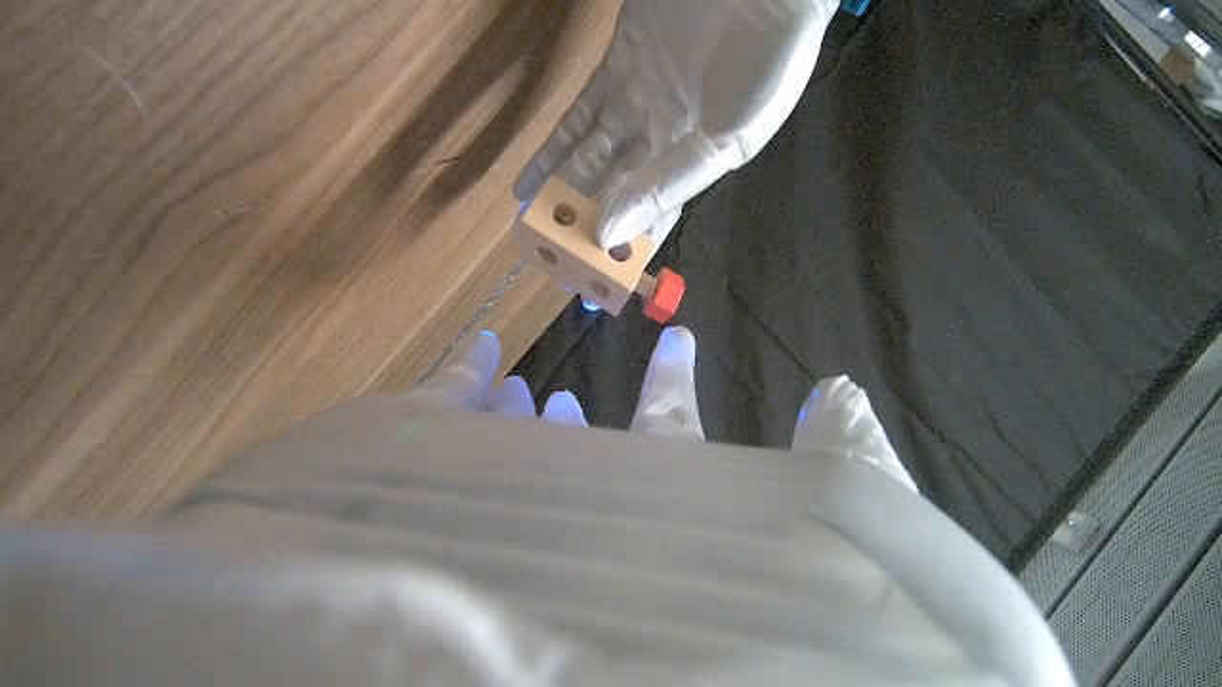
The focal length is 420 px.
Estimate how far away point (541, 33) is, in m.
0.254
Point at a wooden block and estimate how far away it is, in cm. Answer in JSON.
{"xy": [558, 222], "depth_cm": 21.8}
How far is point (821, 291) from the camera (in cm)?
72.8
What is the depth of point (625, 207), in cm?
20.3
